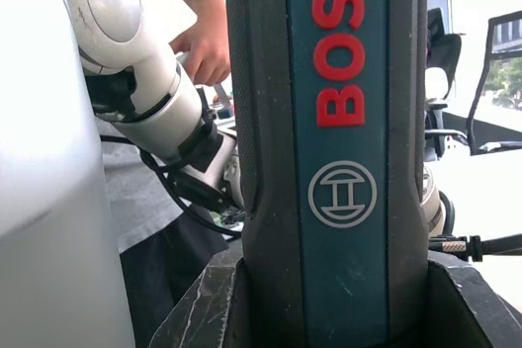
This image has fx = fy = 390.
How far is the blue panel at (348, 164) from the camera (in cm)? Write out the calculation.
Real size ≈ 1.5 cm
Edge pixels: (296, 164), (385, 164)
Size in pixels = 385 - 296 = 89 px
Depth = focal length · real size / size in pixels = 390 · 1.5 / 89 = 6.6 cm
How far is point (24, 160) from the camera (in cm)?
13.2
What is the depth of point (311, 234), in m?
0.068
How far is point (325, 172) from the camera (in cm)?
6.5
